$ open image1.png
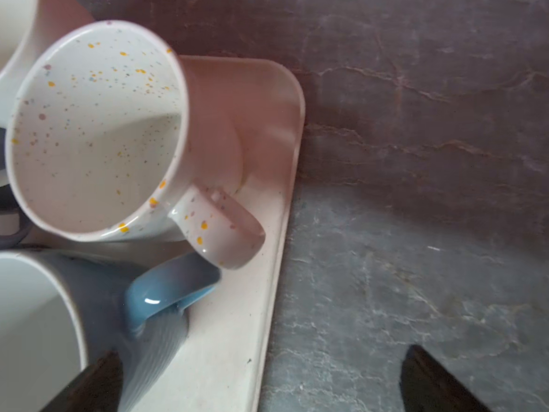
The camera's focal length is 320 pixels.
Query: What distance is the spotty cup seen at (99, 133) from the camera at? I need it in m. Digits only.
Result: 0.180
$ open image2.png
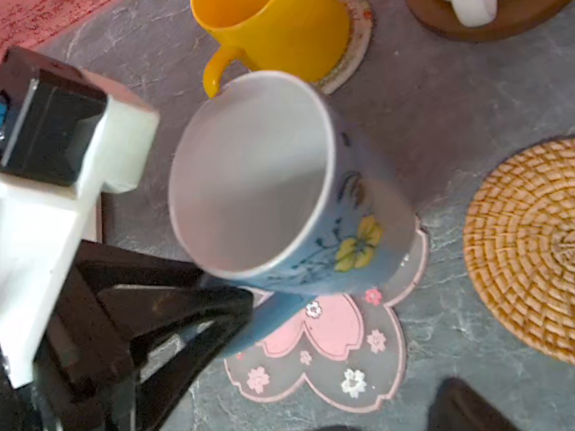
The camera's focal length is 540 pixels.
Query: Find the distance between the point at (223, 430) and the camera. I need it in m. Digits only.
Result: 0.384
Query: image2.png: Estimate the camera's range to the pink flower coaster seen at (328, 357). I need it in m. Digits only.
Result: 0.363
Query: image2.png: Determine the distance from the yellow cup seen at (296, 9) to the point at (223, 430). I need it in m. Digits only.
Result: 0.262
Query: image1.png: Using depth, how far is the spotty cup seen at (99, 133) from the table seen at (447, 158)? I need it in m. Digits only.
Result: 0.206
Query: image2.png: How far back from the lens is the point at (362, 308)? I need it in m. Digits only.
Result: 0.360
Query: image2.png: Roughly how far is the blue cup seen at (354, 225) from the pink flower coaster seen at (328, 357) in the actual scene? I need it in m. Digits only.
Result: 0.171
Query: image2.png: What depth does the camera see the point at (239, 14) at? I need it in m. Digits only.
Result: 0.385
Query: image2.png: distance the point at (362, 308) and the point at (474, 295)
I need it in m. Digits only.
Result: 0.061
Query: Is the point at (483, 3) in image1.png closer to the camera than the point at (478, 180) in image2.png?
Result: Yes
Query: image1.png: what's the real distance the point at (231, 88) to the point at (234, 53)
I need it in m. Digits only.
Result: 0.028
